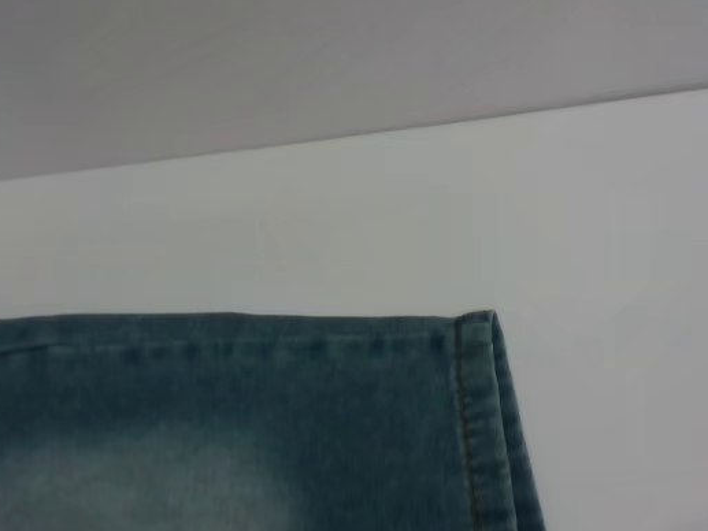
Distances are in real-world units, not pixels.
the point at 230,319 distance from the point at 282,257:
0.045m
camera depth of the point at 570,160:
0.429m
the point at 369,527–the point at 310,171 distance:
0.210m
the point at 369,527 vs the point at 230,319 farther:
the point at 230,319
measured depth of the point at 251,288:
0.403m
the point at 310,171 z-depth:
0.456m
